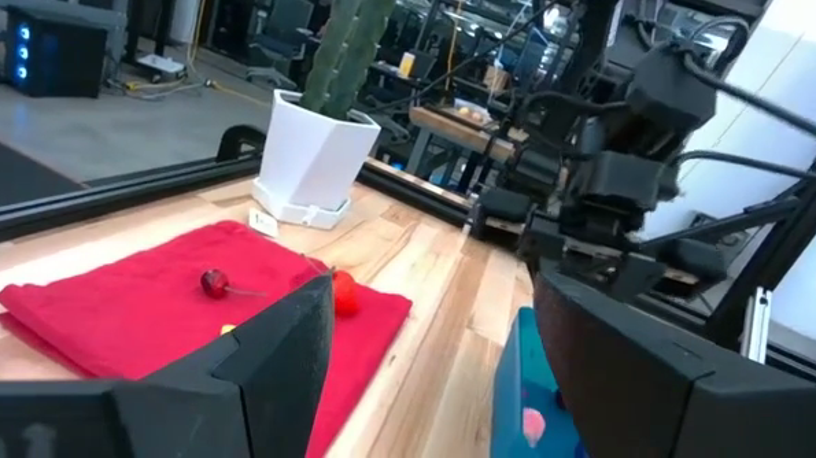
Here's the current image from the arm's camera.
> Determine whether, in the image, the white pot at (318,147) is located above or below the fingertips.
Above
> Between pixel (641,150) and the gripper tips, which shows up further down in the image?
The gripper tips
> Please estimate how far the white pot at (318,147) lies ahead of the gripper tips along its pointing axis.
41.7 cm
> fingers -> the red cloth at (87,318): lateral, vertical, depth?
21.9 cm left; 11.4 cm down; 16.2 cm forward
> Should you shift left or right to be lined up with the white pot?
Left
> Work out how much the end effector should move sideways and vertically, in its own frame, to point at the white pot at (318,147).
9.6 cm left; 4.7 cm down
